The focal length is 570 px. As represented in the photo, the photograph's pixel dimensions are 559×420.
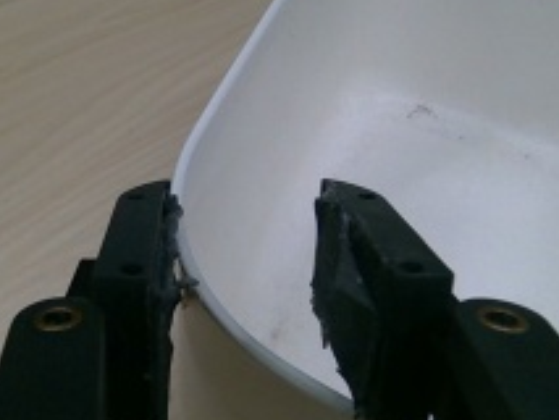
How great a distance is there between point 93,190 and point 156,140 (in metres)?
0.047

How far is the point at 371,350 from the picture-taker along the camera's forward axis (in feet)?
0.267

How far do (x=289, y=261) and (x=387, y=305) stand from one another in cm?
18.4

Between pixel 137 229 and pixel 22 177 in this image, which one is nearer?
pixel 137 229

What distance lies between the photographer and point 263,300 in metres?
0.246

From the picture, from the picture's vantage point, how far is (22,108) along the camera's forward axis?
0.309m

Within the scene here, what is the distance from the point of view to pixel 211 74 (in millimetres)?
348

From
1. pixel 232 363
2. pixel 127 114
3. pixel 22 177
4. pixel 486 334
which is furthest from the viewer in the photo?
pixel 127 114

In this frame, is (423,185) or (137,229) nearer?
(137,229)

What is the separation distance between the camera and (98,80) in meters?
0.333

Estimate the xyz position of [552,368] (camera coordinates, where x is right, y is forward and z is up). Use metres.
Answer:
(0.029, 0.067, -0.017)

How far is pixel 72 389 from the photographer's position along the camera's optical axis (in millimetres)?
57

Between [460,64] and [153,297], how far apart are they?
0.285 m

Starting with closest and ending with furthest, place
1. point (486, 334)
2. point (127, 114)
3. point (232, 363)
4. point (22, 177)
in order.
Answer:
point (486, 334) → point (232, 363) → point (22, 177) → point (127, 114)

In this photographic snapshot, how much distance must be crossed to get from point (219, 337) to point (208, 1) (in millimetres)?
345

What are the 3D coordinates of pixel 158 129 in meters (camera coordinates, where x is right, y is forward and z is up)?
(-0.068, 0.314, 0.045)

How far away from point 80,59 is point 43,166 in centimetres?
9.0

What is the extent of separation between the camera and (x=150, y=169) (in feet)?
0.972

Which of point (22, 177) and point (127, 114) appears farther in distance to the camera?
point (127, 114)

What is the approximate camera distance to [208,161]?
156 millimetres

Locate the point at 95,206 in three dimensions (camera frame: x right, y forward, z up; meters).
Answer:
(-0.092, 0.277, 0.002)

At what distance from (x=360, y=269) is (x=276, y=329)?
0.158 metres

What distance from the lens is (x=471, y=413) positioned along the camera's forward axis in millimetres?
72
